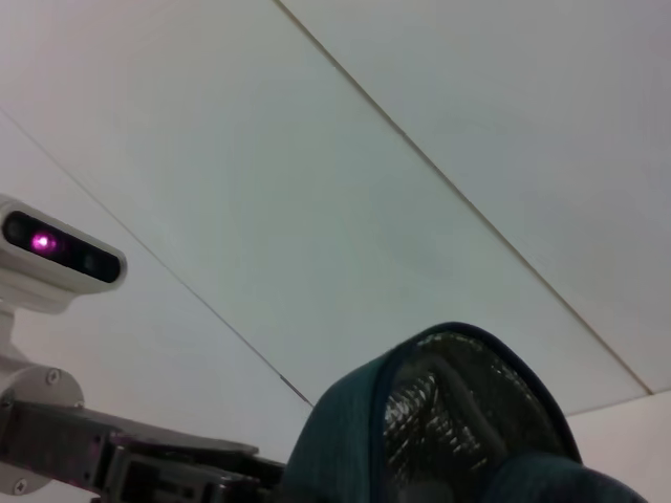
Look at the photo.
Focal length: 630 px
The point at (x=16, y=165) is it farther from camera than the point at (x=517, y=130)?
Yes
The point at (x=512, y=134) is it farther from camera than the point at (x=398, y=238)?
No
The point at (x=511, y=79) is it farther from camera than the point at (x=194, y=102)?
No
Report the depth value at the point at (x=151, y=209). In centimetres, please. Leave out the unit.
61.1
